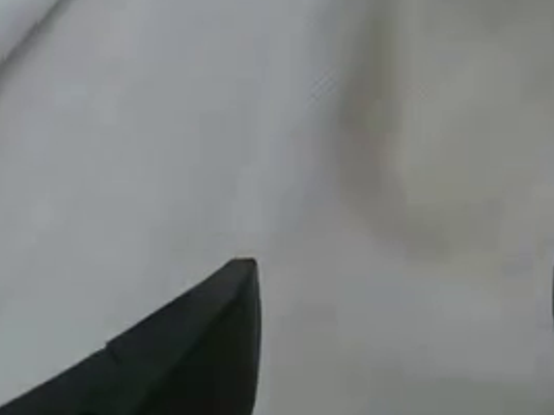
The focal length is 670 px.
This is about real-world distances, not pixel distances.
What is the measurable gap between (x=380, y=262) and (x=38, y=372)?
105mm

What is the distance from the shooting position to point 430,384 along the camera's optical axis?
0.587 feet

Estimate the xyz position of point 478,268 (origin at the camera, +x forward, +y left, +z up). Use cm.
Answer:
(19.1, -5.9, -1.8)

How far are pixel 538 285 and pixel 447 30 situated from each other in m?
0.10

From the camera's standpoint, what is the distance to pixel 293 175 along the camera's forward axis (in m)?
0.21

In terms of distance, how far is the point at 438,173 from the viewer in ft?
0.68

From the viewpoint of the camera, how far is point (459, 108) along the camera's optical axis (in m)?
0.22

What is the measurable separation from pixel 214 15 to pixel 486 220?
0.13 m

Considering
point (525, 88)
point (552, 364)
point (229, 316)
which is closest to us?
point (229, 316)

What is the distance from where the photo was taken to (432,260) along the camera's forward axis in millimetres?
195

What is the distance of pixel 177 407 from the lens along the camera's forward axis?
0.07 metres

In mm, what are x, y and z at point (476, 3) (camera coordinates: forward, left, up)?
(233, -72, 73)

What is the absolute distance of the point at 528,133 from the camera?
20.7 centimetres

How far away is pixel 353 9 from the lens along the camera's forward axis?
241 mm

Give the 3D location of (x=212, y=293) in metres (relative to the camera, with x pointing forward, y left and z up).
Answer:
(0.093, 0.008, -0.012)

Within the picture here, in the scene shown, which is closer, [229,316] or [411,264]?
[229,316]

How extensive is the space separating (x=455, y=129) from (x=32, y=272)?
14.2cm

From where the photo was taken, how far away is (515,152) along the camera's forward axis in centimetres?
20.5

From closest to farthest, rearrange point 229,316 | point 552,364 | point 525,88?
point 229,316
point 552,364
point 525,88

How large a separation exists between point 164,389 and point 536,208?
15.5 cm

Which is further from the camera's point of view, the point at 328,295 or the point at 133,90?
the point at 133,90
